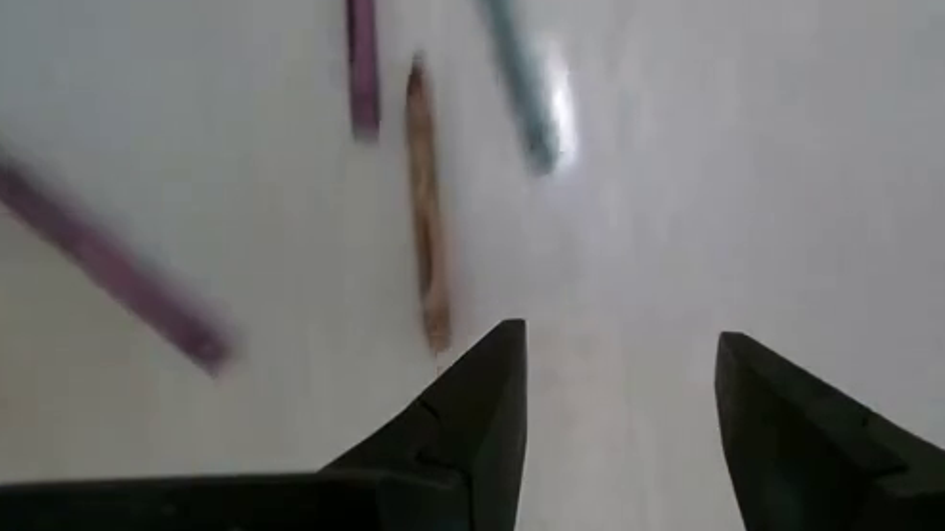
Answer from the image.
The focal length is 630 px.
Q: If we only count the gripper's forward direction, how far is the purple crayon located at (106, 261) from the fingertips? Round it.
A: 0.08 m
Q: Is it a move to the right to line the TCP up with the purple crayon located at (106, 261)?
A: no
